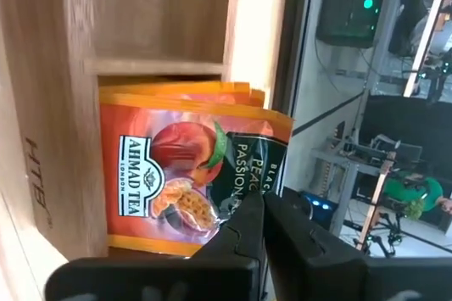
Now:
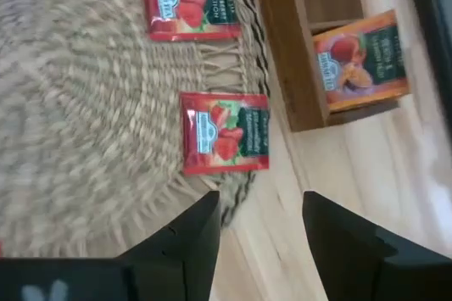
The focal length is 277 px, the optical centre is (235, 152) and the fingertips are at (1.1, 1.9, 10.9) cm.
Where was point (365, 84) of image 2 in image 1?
[201, 224]
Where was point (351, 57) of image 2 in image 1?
[191, 168]
